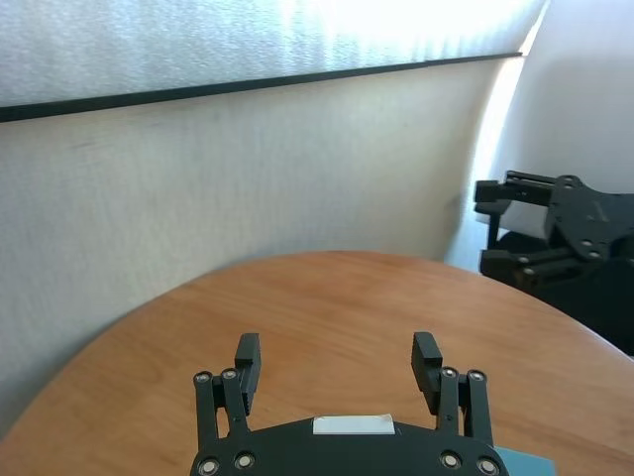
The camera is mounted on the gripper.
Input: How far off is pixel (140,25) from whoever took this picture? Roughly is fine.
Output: 0.37 m
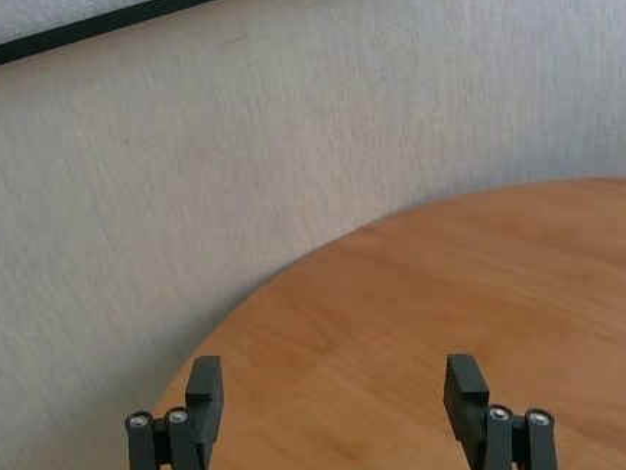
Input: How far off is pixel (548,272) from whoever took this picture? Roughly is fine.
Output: 0.44 m
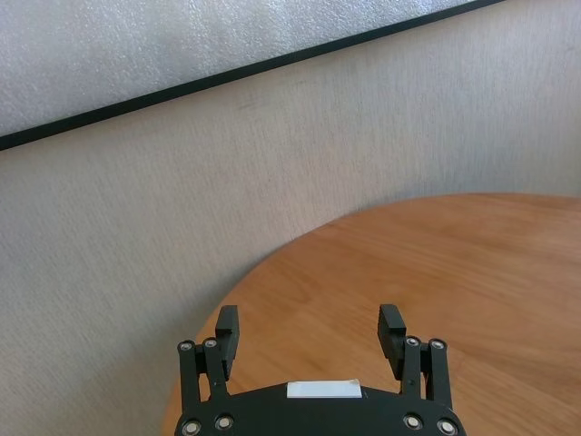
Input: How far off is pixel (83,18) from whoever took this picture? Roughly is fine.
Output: 0.32 m
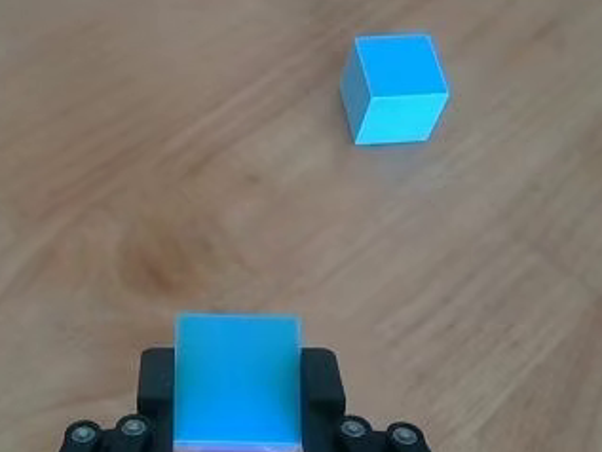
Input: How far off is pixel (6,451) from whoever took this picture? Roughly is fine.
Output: 0.23 m
